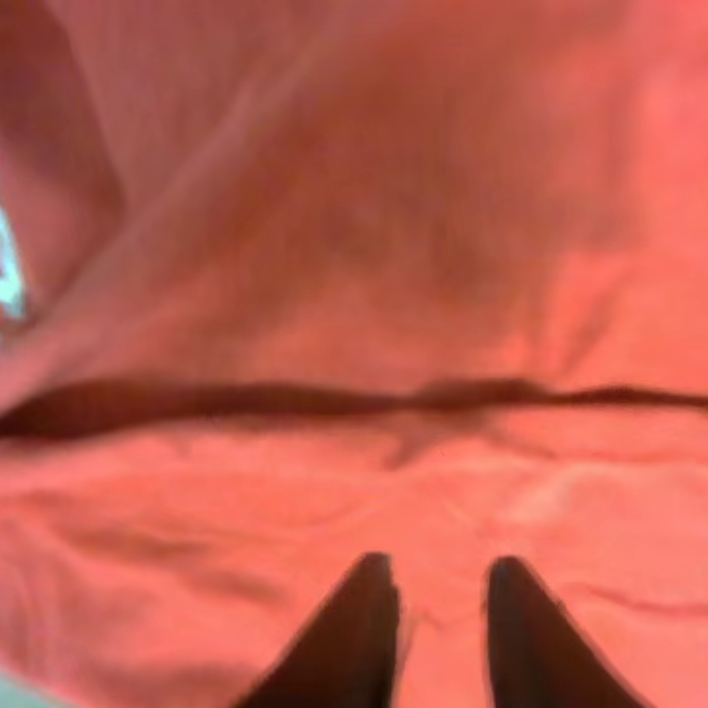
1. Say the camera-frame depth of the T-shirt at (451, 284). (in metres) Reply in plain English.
Somewhere near 0.15 meters.
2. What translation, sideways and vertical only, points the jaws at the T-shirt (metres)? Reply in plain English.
Move 0.00 meters to the right and 0.02 meters up to align with the T-shirt.
